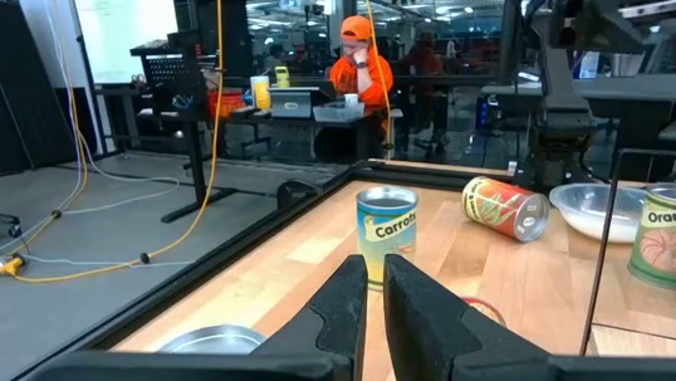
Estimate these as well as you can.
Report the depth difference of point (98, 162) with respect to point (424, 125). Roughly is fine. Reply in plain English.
I'd say 0.8 m.
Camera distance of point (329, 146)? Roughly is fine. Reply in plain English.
Somewhere near 2.4 m.
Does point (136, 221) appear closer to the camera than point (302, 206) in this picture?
no
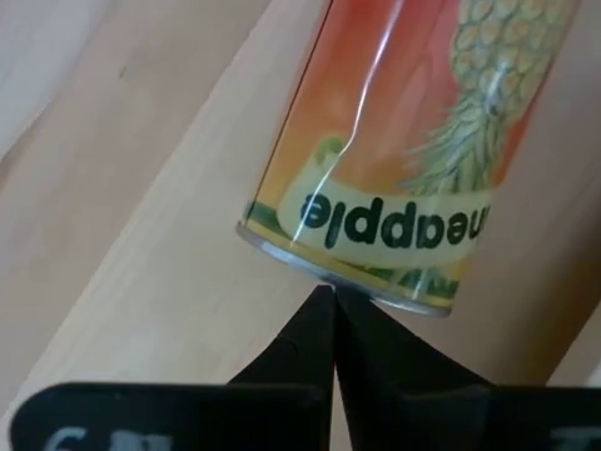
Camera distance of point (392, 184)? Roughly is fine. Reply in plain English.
Somewhere near 0.1 m.
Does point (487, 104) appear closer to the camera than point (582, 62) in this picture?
yes
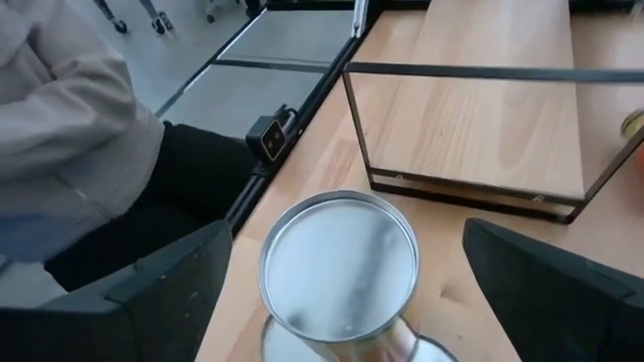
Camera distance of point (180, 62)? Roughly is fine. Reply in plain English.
Somewhere near 2.7 m.
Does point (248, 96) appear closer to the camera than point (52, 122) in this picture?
no
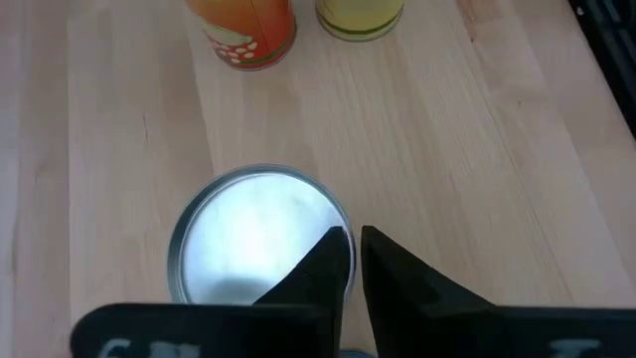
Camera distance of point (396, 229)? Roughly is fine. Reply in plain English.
Somewhere near 0.2 m.
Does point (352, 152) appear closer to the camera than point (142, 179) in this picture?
yes
